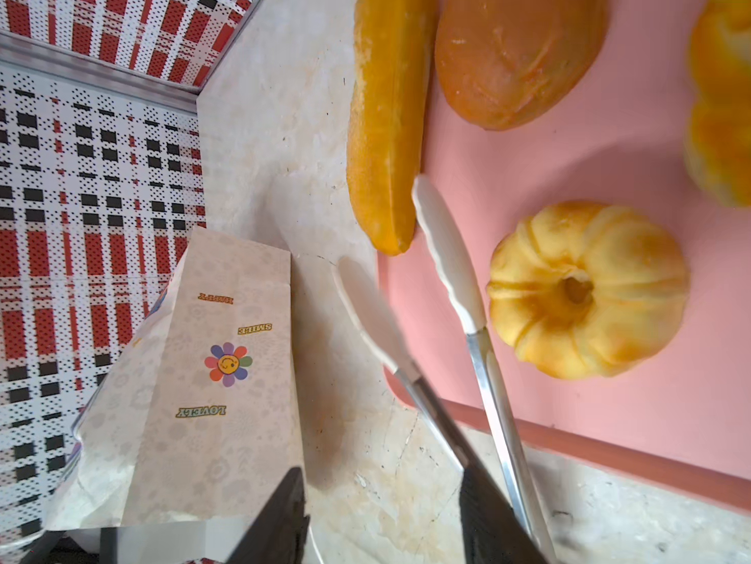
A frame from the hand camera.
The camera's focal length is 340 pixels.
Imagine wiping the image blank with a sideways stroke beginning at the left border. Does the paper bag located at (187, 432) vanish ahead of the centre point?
yes
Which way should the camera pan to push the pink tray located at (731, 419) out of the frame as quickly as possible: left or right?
left
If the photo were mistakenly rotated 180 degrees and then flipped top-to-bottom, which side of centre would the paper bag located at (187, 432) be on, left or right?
right
